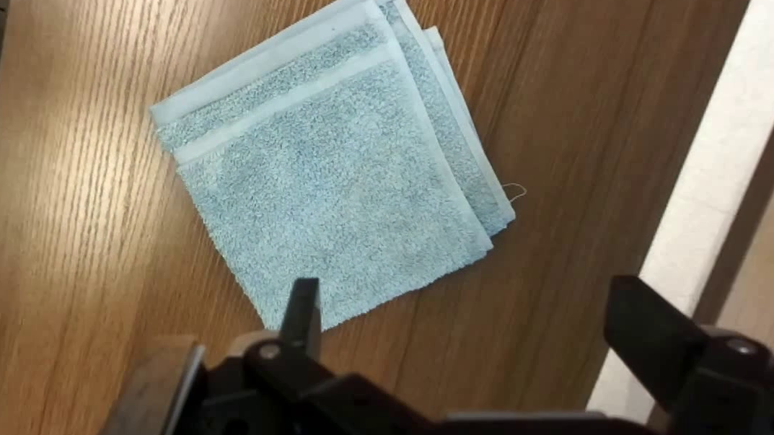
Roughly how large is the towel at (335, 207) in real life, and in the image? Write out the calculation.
Real span ~ 17.6 cm
Edges: (260, 51), (382, 302)
Span in pixels = sqrt((382 - 260)**2 + (302 - 51)**2) = 279 px
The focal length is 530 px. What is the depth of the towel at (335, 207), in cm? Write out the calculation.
Distance = focal length * real span / span in pixels = 530 * 17.6 / 279 = 33.4 cm
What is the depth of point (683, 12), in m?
0.35
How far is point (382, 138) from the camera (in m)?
0.33
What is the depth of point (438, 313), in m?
0.38
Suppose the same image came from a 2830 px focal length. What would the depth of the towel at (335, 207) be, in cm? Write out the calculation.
Distance = focal length * real span / span in pixels = 2830 * 17.6 / 279 = 178.5 cm
